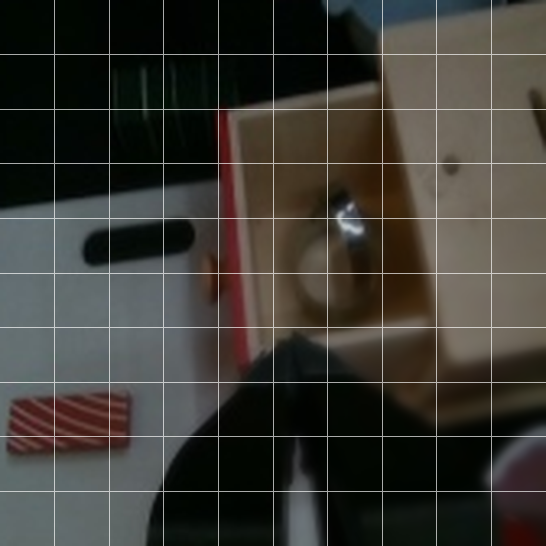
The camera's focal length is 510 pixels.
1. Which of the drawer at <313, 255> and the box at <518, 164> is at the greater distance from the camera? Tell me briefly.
The drawer is further away.
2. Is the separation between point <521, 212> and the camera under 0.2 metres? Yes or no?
No
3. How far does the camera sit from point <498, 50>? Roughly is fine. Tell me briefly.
About 0.27 metres from the camera.
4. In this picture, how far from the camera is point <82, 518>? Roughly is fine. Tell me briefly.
It's about 0.30 metres away.
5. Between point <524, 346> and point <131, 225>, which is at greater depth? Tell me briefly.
Point <131, 225> is further away.
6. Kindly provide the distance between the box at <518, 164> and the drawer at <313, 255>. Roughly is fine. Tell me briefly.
roughly 0.12 metres
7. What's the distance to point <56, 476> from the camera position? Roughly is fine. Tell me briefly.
The depth is 0.31 metres.
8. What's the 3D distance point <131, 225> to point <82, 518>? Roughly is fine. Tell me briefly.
Around 0.15 metres, point to point.
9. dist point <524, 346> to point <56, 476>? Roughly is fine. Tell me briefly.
0.27 metres
